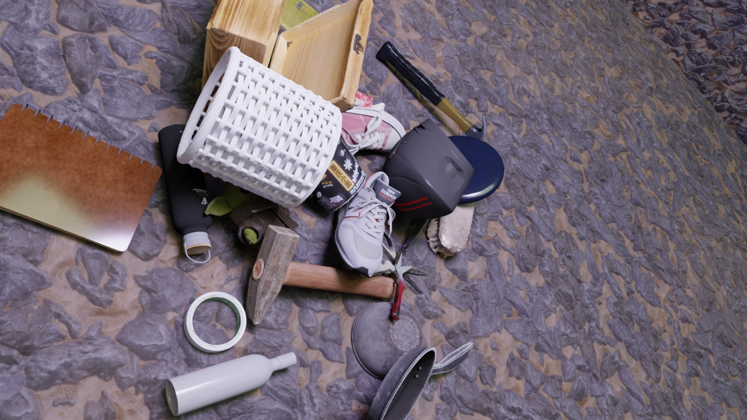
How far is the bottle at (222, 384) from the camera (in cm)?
80.5
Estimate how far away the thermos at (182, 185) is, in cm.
87.0
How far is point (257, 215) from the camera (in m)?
0.873
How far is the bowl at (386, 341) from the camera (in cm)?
98.1
